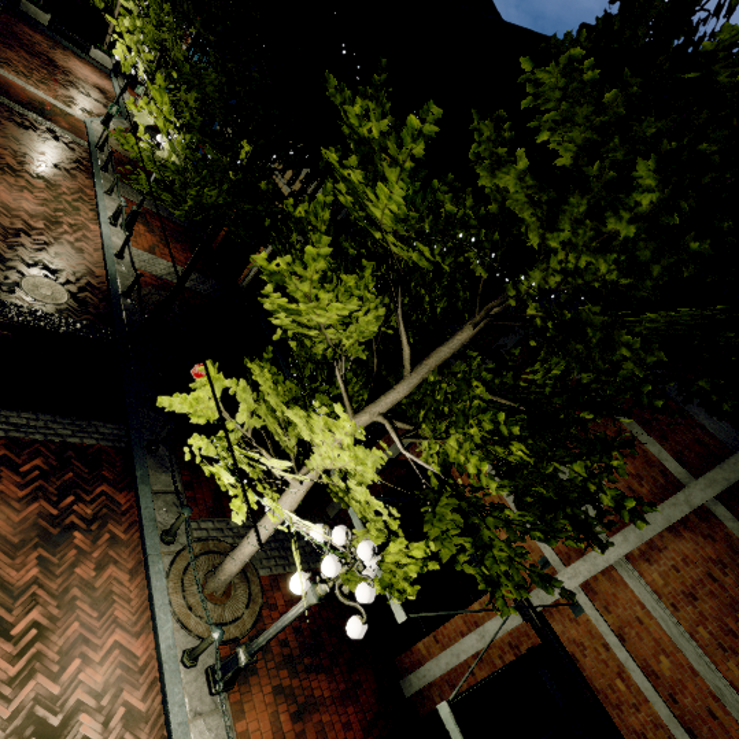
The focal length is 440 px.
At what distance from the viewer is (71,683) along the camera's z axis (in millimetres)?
5712

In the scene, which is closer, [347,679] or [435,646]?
[347,679]

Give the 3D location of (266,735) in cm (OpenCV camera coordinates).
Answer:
(-154, 552, 669)

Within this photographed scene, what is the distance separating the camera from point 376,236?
384 cm

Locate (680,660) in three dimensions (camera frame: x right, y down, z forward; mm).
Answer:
(4522, 4210, 6471)

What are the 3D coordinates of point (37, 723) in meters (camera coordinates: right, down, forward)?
(-3.95, 4.21, 5.25)

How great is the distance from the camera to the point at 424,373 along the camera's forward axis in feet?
19.0

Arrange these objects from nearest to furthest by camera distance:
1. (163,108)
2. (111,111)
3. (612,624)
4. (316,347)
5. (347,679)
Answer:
(316,347) < (612,624) < (347,679) < (163,108) < (111,111)

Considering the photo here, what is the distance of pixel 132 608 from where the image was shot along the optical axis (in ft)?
22.3

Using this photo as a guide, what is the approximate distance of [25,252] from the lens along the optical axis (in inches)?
428

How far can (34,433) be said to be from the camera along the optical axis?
25.3 ft

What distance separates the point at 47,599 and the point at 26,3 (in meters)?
33.8

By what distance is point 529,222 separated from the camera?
13.2 feet

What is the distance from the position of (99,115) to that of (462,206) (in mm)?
25635

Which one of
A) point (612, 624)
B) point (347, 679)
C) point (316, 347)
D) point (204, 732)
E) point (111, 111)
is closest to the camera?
point (316, 347)

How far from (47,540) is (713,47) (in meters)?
9.03

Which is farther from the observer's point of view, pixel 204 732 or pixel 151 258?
pixel 151 258

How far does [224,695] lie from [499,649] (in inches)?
188

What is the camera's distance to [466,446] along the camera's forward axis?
14.0ft

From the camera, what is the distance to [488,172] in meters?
3.74

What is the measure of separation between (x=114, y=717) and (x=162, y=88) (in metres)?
12.1

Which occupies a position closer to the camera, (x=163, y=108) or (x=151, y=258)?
(x=163, y=108)

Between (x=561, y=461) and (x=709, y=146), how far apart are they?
2.84 meters
